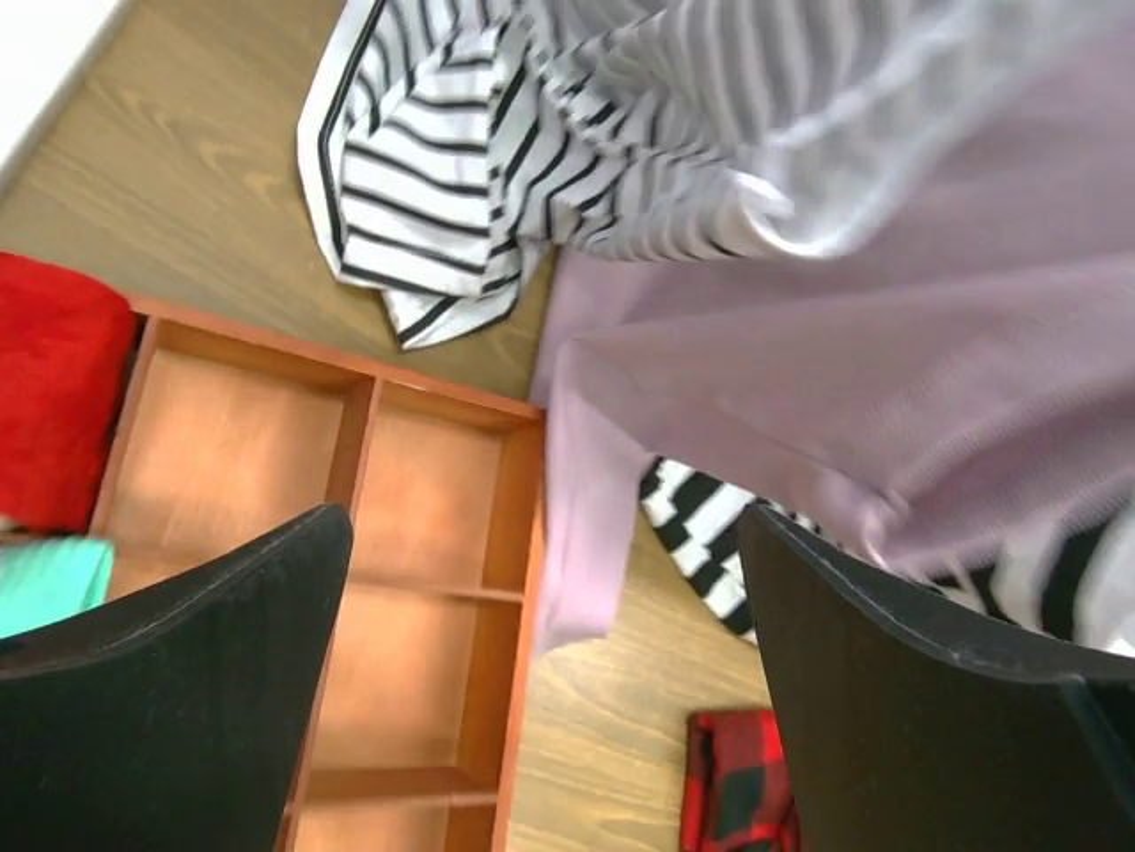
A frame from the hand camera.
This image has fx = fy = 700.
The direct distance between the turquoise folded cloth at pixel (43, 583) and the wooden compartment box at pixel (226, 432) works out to 10.3 centimeters.
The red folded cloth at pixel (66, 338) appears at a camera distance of 21.7 centimeters.
